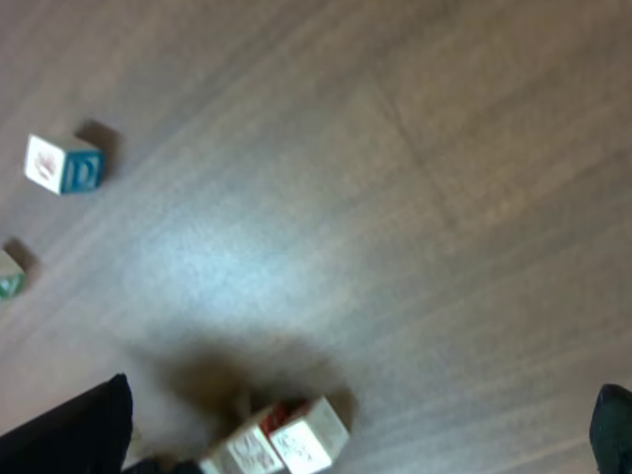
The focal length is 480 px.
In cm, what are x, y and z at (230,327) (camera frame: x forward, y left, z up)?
(32.3, 5.5, -6.0)

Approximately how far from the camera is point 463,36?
0.231 metres

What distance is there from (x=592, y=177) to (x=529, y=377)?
0.110m

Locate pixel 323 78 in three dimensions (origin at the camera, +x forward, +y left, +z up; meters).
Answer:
(0.265, -0.005, 0.088)

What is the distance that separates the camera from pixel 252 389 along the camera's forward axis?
324 millimetres

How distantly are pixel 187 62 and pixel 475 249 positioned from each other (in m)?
0.206

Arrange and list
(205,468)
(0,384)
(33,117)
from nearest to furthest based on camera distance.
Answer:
(205,468)
(33,117)
(0,384)

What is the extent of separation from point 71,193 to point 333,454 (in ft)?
0.781

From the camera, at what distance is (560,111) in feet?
0.714

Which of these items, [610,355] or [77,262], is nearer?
[610,355]

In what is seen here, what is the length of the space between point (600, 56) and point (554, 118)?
3.3 cm

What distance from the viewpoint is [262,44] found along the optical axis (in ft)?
0.911

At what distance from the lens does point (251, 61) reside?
282 millimetres

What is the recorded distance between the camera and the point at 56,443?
7.7 centimetres

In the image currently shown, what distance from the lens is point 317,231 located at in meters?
0.284

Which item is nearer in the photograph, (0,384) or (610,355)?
(610,355)

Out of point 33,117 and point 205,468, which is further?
point 33,117

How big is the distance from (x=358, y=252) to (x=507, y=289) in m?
0.084

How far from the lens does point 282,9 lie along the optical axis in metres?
0.269

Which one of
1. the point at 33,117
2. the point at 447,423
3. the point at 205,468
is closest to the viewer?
the point at 447,423

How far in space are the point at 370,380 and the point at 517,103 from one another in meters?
0.176

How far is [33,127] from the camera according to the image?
36.6 centimetres

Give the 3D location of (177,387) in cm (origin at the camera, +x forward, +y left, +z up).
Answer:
(35.2, 9.7, -10.7)
